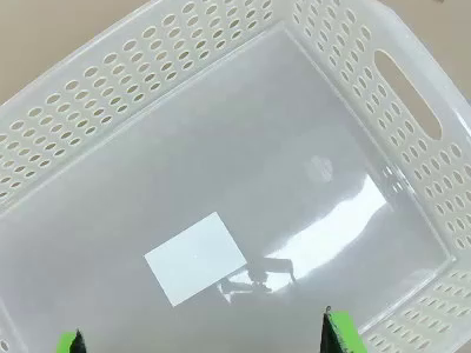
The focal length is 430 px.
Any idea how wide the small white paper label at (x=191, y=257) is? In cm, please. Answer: 3.5
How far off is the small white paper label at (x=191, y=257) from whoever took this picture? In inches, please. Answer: 9.6
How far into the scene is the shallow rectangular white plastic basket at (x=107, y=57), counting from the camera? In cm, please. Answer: 20.5
